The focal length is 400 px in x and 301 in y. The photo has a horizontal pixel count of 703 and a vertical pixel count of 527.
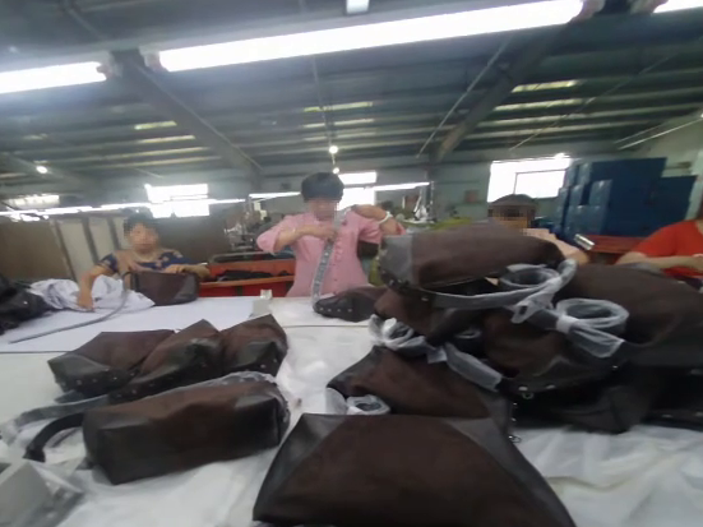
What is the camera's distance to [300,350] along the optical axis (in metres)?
1.021

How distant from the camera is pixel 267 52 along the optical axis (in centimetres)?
132.2

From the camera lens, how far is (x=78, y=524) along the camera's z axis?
1.296 feet

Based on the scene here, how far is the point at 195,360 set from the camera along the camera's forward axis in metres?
0.752

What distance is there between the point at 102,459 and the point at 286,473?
0.278 m

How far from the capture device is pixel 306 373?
2.820 ft

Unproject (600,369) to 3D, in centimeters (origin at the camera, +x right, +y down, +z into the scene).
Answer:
(38.5, 22.8, 67.0)

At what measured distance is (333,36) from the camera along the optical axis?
1409mm

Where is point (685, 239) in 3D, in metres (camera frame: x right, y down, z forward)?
(1.391, -0.102, 2.011)

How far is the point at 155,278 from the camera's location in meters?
1.743

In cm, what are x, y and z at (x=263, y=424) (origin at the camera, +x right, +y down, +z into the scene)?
(-13.8, 33.7, 56.8)

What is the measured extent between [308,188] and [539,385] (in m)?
1.354

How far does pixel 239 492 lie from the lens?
18.78 inches

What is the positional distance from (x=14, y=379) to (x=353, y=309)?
1.040 m

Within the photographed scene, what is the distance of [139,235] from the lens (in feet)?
6.332
